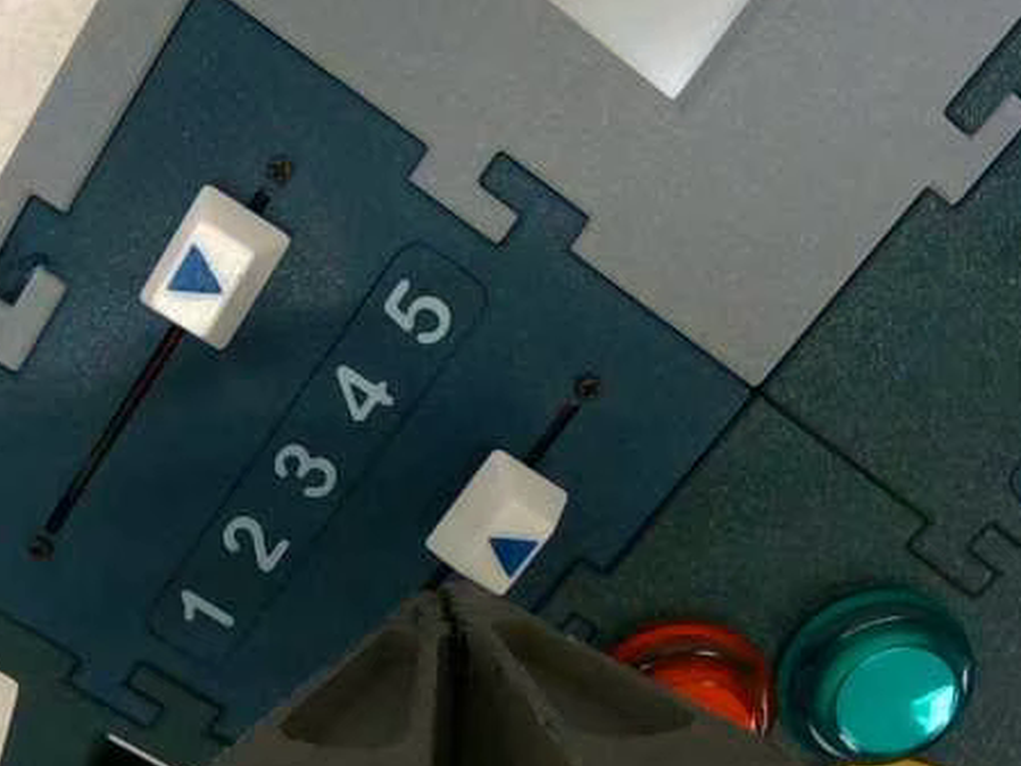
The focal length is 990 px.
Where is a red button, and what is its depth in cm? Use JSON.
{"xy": [699, 658], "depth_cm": 16.0}
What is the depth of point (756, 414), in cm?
15.1
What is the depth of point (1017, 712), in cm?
16.9
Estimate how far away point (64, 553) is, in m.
0.158
